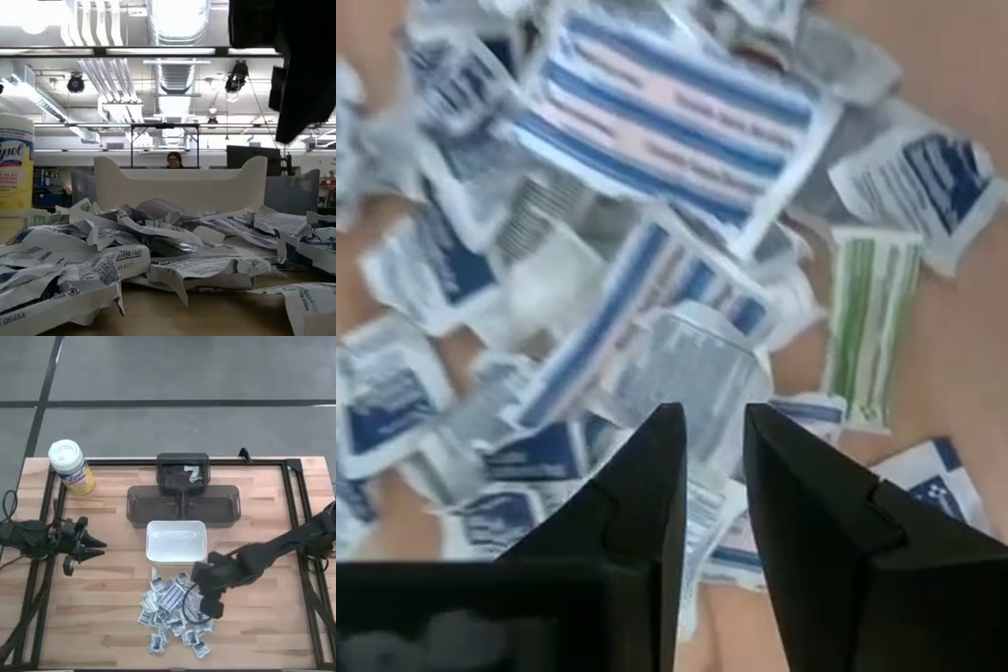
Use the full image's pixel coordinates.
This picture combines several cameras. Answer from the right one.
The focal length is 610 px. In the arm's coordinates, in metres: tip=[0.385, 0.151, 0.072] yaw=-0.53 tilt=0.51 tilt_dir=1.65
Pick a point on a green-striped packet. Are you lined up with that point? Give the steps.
Green-striped packet: pixel (869, 323)
Going straight down, the gripper lands at: (785, 409)
Gap right in the picture ≈ 0.024 m
Gap up in the picture ≈ 0.026 m
Picture right, in the arm's axes = (cos(yaw), sin(yaw)) = (cos(-0.53), sin(-0.53)) = (0.863, -0.506)
Picture up, in the arm's axes = (-sin(yaw), cos(yaw)) = (0.506, 0.863)
Move = gap right * picture right + gap up * picture up = 0.024 * (0.863, -0.506) + 0.026 * (0.506, 0.863) = (0.034, 0.010) m
Goal = tip + move = (0.385, 0.151) + (0.034, 0.010) = (0.419, 0.161) m
Length of the move = sqrt(0.034^2 + 0.010^2) = 0.035 m
Lined up (within 0.02 m)? 0.035 >= 0.02, so no
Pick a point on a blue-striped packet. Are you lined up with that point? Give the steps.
Blue-striped packet: pixel (672, 116)
Going straight down, the gripper lands at: (785, 409)
Gap right in the picture ≈ -0.029 m
Gap up in the picture ≈ 0.086 m
Picture right, in the arm's axes = (cos(yaw), sin(yaw)) = (cos(-0.53), sin(-0.53)) = (0.863, -0.506)
Picture up, in the arm's axes = (-sin(yaw), cos(yaw)) = (0.506, 0.863)
Move = gap right * picture right + gap up * picture up = -0.029 * (0.863, -0.506) + 0.086 * (0.506, 0.863) = (0.018, 0.089) m
Goal = tip + move = (0.385, 0.151) + (0.018, 0.089) = (0.403, 0.240) m
Length of the move = sqrt(0.018^2 + 0.089^2) = 0.091 m
Lined up (within 0.02 m)? 0.091 >= 0.02, so no
